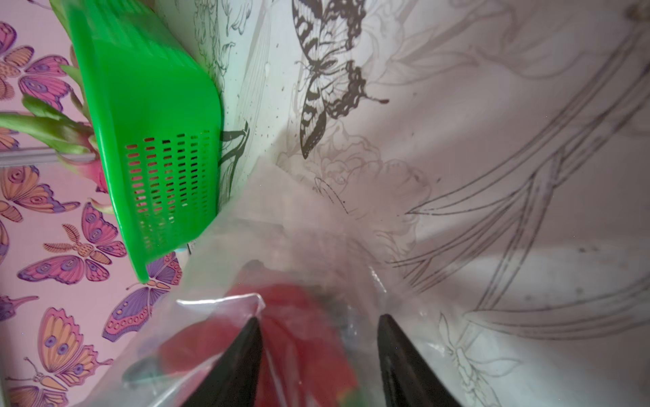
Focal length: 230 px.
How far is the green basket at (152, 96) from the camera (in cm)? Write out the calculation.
Physical span ≈ 10.0 cm
Opposite edges: (98, 143), (221, 112)
Span in pixels = √((221 - 98)² + (143 - 112)²) = 127 px
Depth = focal length × physical span / span in pixels = 230 × 10.0 / 127 = 18.1 cm
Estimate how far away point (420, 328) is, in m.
0.111
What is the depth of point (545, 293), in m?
0.074
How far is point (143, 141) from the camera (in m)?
0.178
